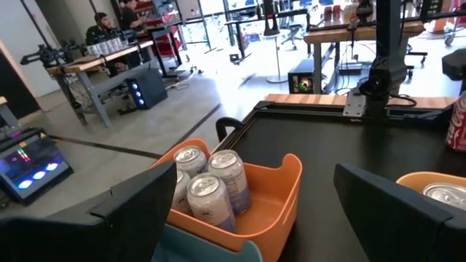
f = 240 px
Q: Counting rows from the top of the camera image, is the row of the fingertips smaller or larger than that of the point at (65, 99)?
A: larger
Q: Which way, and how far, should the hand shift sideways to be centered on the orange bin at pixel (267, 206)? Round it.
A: right by 2 inches
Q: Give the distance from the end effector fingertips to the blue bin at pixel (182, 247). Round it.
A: 15 inches
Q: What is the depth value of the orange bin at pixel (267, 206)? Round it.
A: 19 inches
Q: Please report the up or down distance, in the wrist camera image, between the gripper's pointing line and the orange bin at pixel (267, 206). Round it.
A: down by 10 inches
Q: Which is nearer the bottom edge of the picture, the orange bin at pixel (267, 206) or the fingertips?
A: the orange bin at pixel (267, 206)
